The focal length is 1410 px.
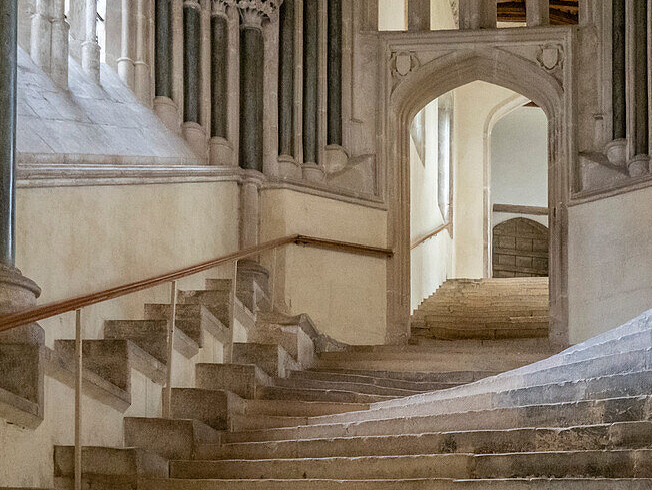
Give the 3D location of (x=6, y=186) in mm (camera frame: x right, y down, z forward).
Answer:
(-1423, -259, 6242)

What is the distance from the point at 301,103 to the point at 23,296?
4.63m

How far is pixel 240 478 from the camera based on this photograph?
5.62 metres

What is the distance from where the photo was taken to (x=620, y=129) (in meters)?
10.1

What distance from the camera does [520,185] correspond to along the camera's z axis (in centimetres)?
2171

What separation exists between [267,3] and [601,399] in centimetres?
562

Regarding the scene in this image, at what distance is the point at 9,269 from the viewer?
6.10 meters

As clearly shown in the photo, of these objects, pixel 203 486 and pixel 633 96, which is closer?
pixel 203 486

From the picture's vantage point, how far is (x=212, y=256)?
9356 millimetres

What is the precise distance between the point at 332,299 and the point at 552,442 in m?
4.96

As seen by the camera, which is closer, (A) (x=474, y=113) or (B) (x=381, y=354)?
(B) (x=381, y=354)

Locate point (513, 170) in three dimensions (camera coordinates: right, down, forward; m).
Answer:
(2.89, -1.14, 21.76)

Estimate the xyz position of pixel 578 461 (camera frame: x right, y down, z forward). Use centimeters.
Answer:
(89, 76, 496)

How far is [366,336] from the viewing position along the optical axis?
10.3 metres

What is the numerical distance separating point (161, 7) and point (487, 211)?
957cm

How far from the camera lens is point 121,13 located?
9.55m

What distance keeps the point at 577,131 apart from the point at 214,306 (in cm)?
384

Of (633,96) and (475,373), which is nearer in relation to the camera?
(475,373)

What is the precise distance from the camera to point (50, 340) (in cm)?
668

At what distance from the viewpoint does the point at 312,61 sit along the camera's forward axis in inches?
414

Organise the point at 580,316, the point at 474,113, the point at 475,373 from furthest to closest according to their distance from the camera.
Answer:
1. the point at 474,113
2. the point at 580,316
3. the point at 475,373

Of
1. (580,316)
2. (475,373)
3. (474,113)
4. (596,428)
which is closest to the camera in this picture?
(596,428)

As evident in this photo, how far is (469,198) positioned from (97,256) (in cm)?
1150
